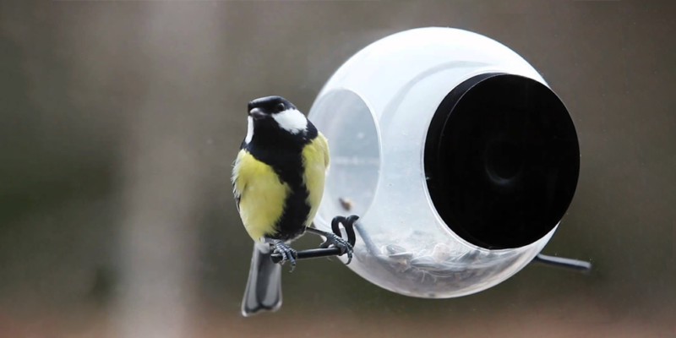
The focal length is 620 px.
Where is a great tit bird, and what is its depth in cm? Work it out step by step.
Position in the image: (279, 193)
Edge pixels: (270, 309), (284, 98)
Apparent size = √((284 − 270)² + (309 − 98)²) = 211 px
Real size ≈ 12.3 cm
Distance = focal length × real size ÷ apparent size = 620 × 12.3 ÷ 211 = 36.1 cm
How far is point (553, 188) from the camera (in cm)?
32.2
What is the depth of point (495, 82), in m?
0.317
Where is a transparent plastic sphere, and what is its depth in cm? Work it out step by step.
Position in the image: (395, 162)
Edge pixels: (397, 33), (427, 297)
Apparent size = √((427 − 397)² + (297 − 33)²) = 266 px
Real size ≈ 15.3 cm
Distance = focal length × real size ÷ apparent size = 620 × 15.3 ÷ 266 = 35.7 cm
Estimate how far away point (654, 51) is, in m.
0.428
